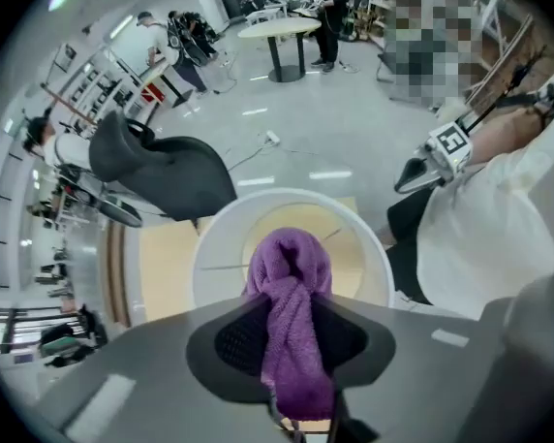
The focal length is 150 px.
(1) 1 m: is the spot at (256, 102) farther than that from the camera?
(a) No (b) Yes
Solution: (b)
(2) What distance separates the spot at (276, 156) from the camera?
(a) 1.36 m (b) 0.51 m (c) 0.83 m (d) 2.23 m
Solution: (a)
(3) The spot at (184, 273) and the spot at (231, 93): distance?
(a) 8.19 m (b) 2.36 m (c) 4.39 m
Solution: (b)
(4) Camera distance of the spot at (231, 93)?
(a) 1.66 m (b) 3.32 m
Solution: (a)
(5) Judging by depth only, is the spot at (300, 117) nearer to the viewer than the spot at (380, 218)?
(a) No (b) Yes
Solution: (a)
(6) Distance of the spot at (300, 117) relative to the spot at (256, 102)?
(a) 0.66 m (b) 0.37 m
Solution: (a)
